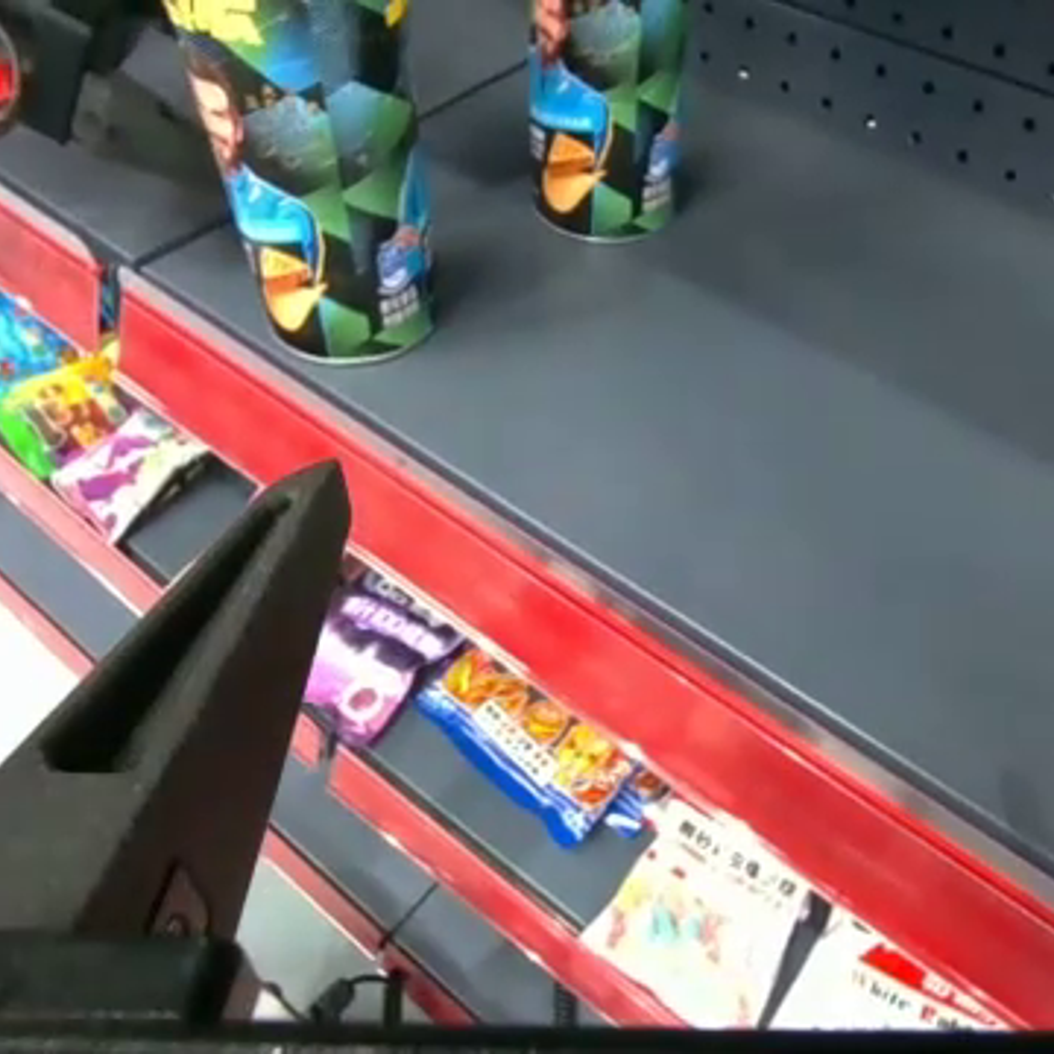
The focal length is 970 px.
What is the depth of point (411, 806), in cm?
68.3
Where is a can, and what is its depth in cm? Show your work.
Location: (630, 156)
Edge pixels: (531, 120), (677, 120)
Span in the image = 677 − 531 = 146 px
Physical span ≈ 5.8 cm
Depth = focal length × physical span ÷ span in the image = 970 × 5.8 ÷ 146 = 38.5 cm
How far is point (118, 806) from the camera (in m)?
0.077
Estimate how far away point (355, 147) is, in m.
0.295
